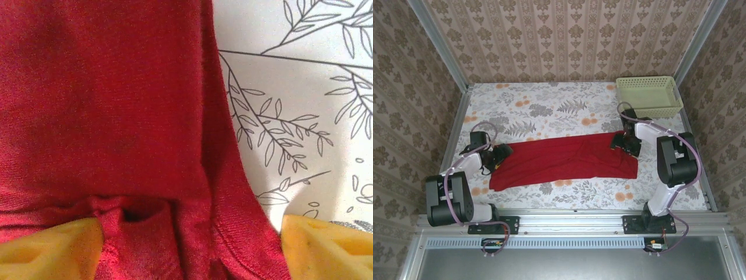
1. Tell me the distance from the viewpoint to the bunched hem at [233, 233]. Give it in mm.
around 87 millimetres
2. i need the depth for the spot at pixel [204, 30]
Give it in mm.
around 69 millimetres
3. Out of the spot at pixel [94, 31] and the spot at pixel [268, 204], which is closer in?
the spot at pixel [94, 31]
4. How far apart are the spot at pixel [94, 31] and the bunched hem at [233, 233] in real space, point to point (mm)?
around 85 millimetres
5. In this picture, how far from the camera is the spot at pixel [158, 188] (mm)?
around 82 millimetres
